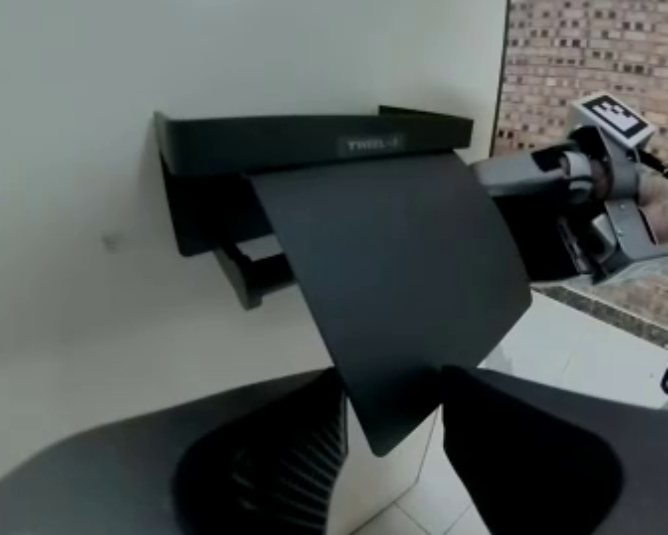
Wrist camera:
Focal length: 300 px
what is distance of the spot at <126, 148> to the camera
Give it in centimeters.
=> Roughly 15.7 centimeters
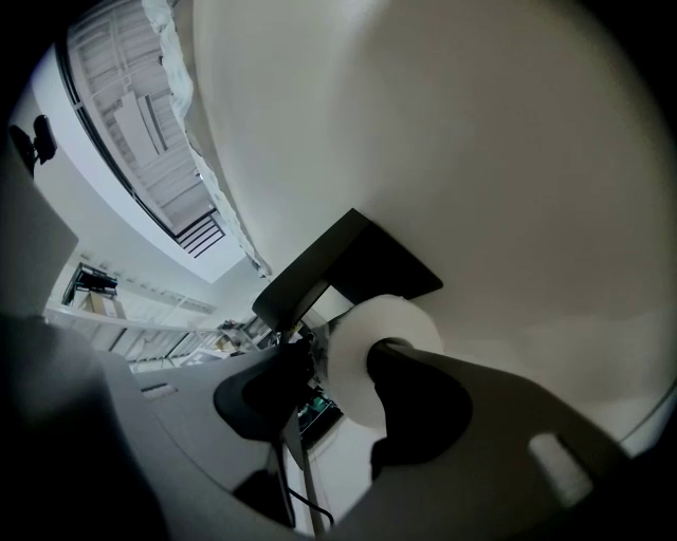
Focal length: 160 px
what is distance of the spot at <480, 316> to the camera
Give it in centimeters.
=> Roughly 10.2 centimeters
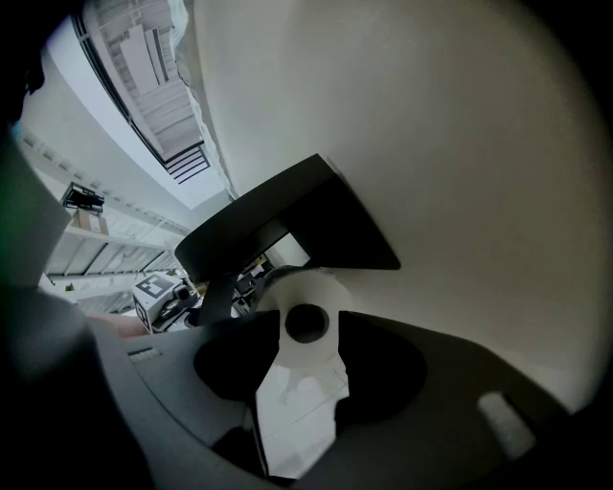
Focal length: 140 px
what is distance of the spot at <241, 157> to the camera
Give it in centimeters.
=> Roughly 26.4 centimeters
